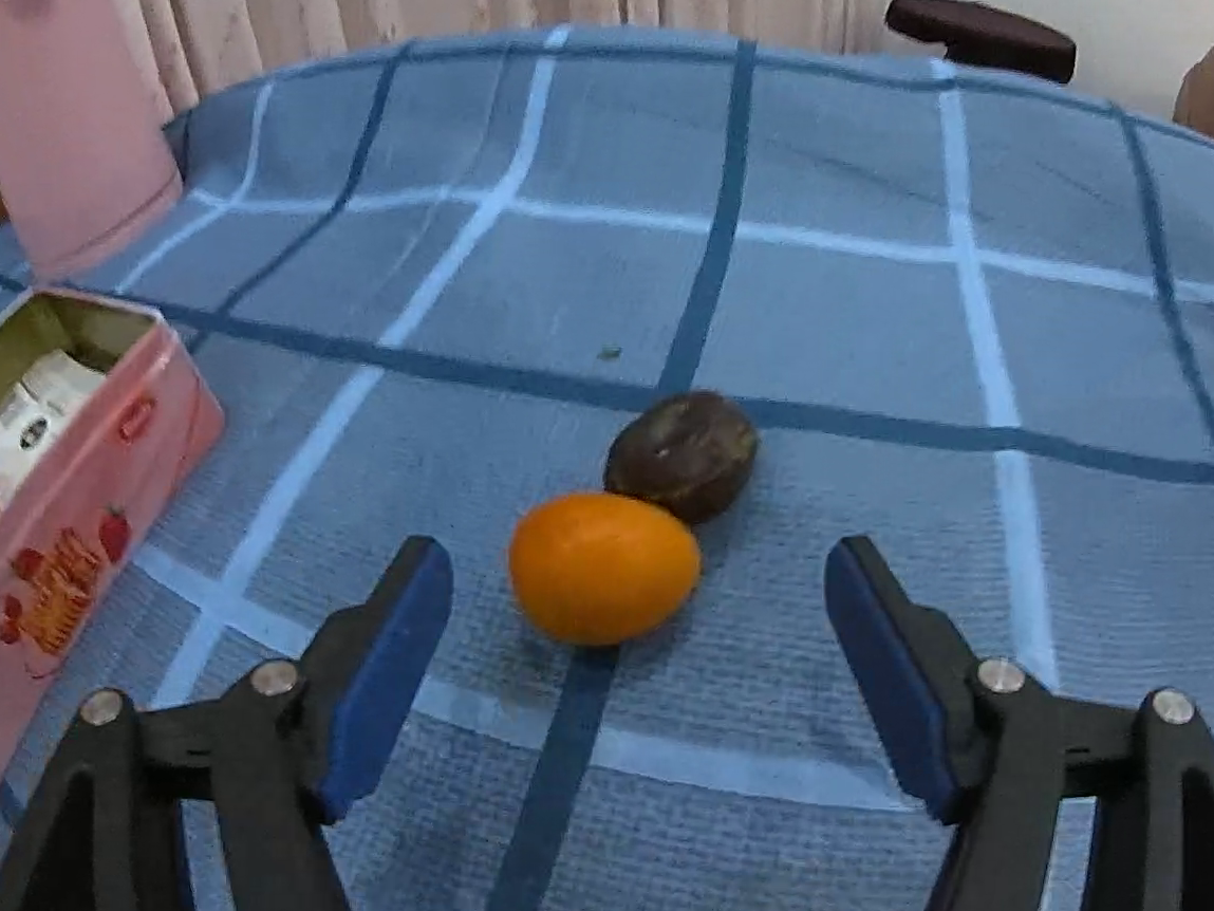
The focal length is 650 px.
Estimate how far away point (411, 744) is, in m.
0.124
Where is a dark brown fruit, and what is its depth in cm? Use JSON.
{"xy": [683, 457], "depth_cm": 15.2}
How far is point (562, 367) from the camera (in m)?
0.212
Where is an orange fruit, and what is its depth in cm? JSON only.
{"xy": [603, 583], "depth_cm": 12.9}
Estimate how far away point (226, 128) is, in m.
0.371
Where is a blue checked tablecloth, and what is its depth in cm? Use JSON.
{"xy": [760, 251], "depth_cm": 25.4}
